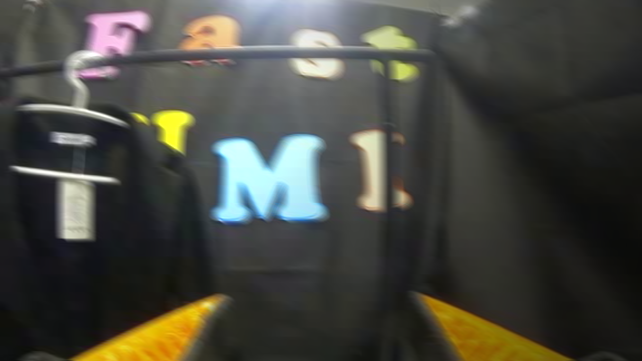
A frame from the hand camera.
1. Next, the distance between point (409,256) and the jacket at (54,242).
1004 mm
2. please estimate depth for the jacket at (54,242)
382 mm
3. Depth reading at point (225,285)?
1018 mm
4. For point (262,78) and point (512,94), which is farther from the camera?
point (262,78)
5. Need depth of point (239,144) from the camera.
1098 mm
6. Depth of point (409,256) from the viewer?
1123 mm
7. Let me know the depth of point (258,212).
1075 mm
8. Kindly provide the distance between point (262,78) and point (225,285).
770 mm
